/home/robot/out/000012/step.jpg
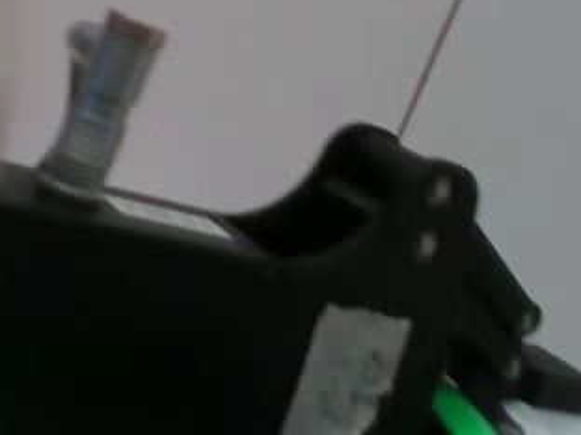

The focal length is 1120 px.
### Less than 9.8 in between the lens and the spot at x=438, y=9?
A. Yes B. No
B

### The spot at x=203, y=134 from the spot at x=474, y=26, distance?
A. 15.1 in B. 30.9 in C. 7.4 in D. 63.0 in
C

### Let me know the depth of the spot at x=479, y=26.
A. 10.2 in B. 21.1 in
B

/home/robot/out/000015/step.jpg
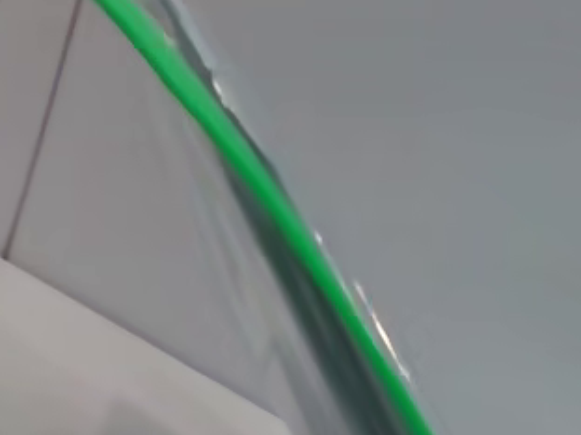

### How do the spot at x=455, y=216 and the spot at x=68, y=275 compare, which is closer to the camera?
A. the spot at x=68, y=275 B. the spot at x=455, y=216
B

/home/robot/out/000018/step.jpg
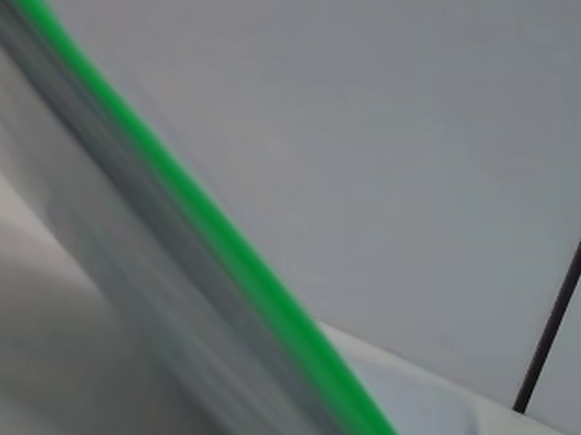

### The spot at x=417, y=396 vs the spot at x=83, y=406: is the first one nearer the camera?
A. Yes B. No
B

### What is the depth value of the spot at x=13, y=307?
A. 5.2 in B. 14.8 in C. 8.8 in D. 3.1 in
B

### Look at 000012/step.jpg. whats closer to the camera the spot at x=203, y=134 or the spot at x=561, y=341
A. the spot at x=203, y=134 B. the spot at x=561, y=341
B

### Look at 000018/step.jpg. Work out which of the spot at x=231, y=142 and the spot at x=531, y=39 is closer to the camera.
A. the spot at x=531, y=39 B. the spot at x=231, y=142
A

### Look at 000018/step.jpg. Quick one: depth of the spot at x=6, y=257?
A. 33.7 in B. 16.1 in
B

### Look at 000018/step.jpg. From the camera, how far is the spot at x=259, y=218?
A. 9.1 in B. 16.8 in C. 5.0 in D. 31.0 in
B

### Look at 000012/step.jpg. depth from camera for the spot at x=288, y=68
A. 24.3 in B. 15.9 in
A

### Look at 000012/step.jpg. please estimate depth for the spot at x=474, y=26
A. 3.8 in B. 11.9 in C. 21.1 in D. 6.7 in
C

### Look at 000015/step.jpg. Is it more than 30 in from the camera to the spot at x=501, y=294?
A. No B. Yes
A

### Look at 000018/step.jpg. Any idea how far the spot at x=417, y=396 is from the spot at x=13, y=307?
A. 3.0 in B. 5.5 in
B

